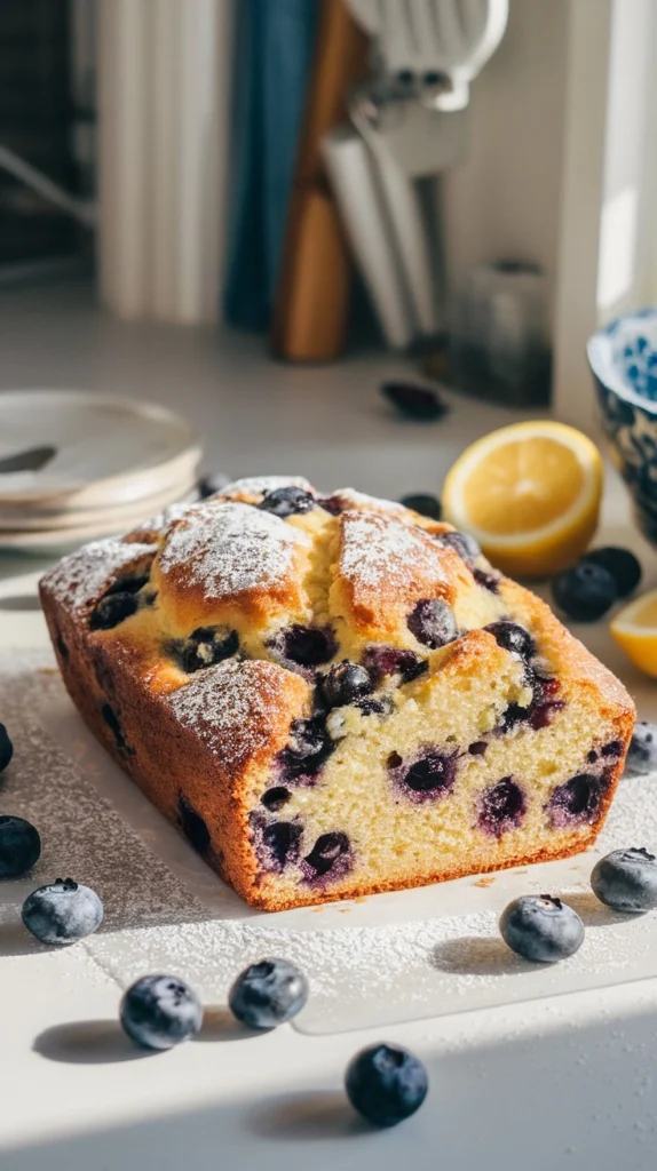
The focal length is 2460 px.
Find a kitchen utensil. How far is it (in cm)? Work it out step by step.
Location: (369, 231)
Opposite edges: (339, 128), (404, 345)
Apparent size = sqrt((404 - 339)**2 + (345 - 128)**2) = 227 px
Actual size ~ 9.3 cm
Distance from the camera = focal length * actual size / apparent size = 2460 * 9.3 / 227 = 100.8 cm
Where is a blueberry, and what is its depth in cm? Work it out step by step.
Location: (386, 1084)
Opposite edges: (347, 1068), (424, 1099)
Apparent size = sqrt((424 - 347)**2 + (1099 - 1068)**2) = 83 px
Actual size ~ 1.8 cm
Distance from the camera = focal length * actual size / apparent size = 2460 * 1.8 / 83 = 53.3 cm
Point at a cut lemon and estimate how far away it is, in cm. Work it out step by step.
Location: (527, 495)
Opposite edges: (452, 524), (601, 469)
Apparent size = sqrt((601 - 452)**2 + (524 - 469)**2) = 159 px
Actual size ~ 5.2 cm
Distance from the camera = focal length * actual size / apparent size = 2460 * 5.2 / 159 = 80.5 cm
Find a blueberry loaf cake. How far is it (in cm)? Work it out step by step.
Location: (337, 693)
Opposite edges: (41, 595), (612, 787)
Apparent size = sqrt((612 - 41)**2 + (787 - 595)**2) = 602 px
Actual size ~ 15.4 cm
Distance from the camera = focal length * actual size / apparent size = 2460 * 15.4 / 602 = 62.9 cm
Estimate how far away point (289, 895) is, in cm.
61.2
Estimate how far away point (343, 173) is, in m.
0.98
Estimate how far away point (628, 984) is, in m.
0.58
